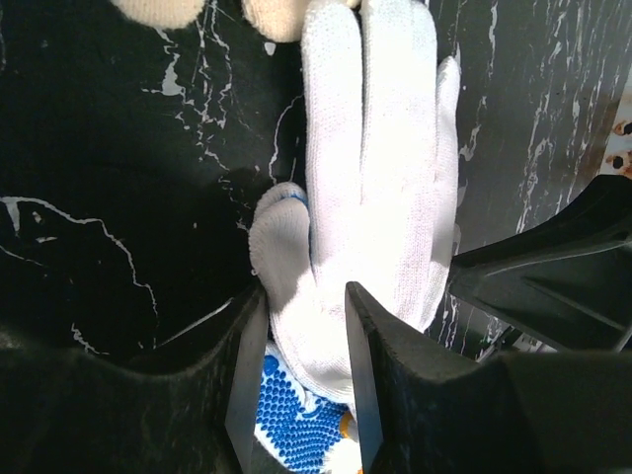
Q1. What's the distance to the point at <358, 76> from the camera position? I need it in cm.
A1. About 14.0 centimeters.

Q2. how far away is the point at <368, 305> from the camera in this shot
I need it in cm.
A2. About 11.4 centimeters.

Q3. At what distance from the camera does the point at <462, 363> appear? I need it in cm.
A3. About 7.1 centimeters.

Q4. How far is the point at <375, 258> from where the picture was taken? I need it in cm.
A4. About 18.5 centimeters.

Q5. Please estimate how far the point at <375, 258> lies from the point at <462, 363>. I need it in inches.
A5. About 4.5 inches.

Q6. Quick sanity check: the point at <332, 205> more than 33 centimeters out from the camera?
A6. No.

